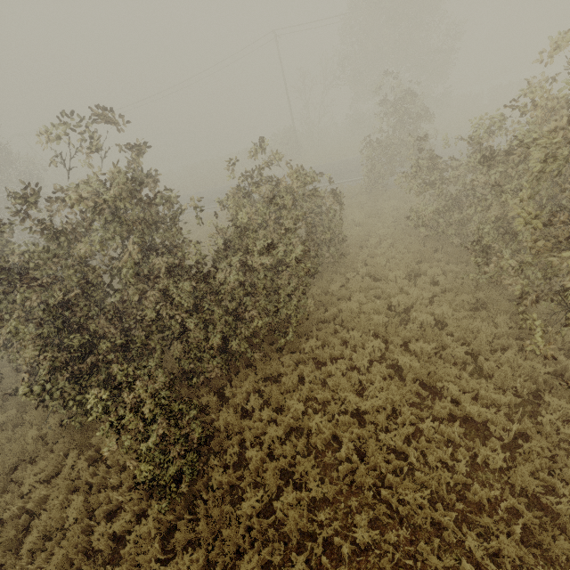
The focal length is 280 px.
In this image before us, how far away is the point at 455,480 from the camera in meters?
5.54

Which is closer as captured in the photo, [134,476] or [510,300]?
[134,476]

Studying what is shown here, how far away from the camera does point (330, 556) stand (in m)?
5.19

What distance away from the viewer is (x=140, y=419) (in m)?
5.50

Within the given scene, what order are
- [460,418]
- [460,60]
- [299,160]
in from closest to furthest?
[460,418]
[299,160]
[460,60]

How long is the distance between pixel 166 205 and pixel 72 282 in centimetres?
334

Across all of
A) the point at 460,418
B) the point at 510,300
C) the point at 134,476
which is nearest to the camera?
the point at 460,418

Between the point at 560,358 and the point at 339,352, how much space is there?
205 inches

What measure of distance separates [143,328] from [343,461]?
6163mm

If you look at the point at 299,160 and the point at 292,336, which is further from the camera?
the point at 299,160

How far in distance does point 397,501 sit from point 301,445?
7.17 ft

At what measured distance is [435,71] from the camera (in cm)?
2569

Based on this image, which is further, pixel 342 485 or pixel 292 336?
pixel 292 336

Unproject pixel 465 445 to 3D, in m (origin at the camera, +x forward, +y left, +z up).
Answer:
(6.05, -3.83, -3.41)

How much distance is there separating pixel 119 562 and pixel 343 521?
4.59 metres

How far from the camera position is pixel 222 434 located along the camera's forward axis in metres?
7.52

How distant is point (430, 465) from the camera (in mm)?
5926

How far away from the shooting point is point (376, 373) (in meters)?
7.76

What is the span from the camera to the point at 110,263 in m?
6.98

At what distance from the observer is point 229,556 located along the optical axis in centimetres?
529

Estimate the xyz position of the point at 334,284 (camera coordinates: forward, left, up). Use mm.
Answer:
(11008, -1909, 17)
